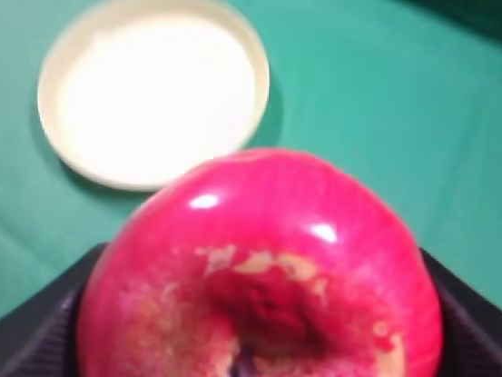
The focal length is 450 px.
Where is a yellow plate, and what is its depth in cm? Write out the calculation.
Pixel: (152, 87)
Edge pixels: (45, 136), (256, 34)
Apparent size = √((256 - 45)² + (136 - 34)²) = 234 px
Real size ≈ 19.0 cm
Depth = focal length · real size / apparent size = 450 · 19.0 / 234 = 36.5 cm
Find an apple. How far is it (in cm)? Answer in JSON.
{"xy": [261, 269], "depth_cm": 7.4}
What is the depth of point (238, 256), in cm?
7.5
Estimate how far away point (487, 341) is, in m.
0.08
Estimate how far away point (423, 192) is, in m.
0.35
